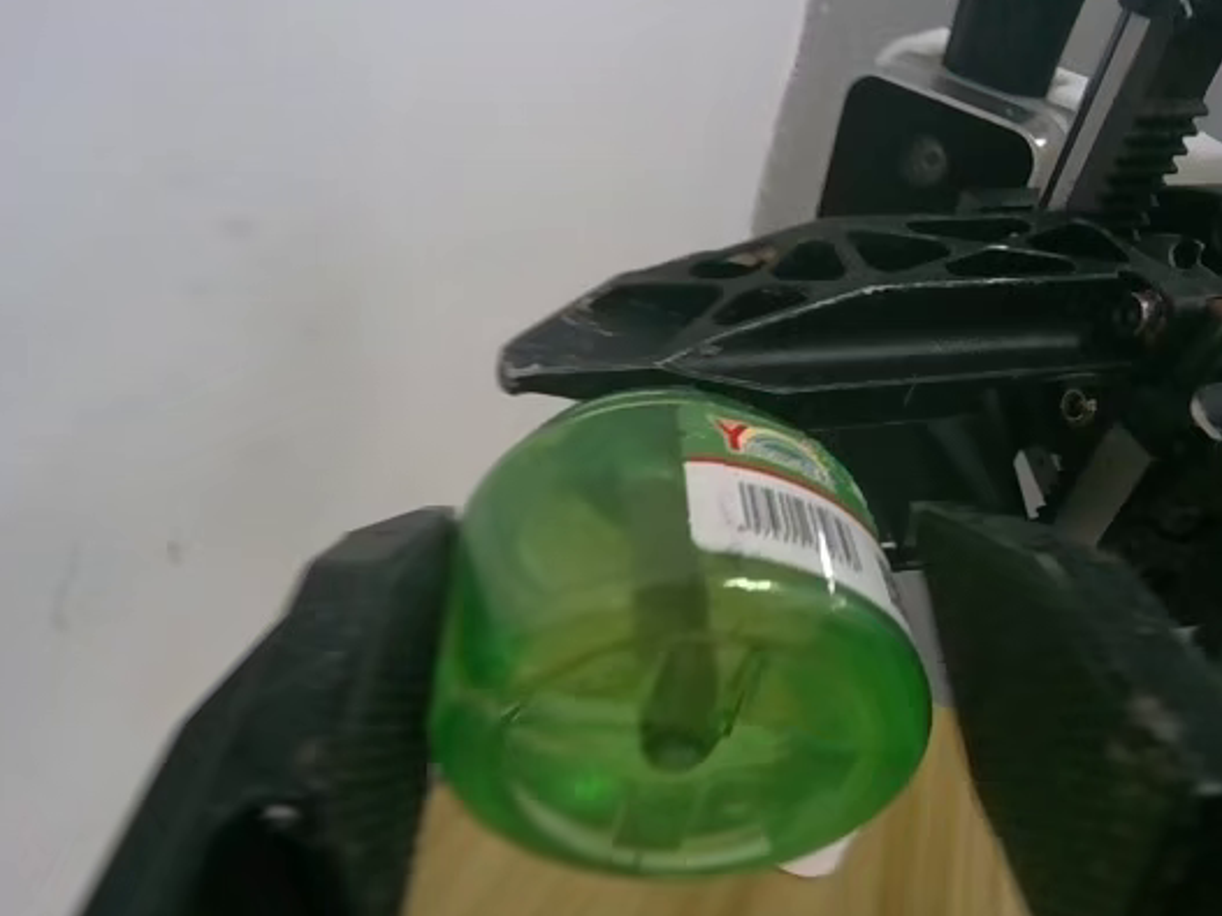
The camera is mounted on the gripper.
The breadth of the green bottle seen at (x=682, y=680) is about 4.3 cm.
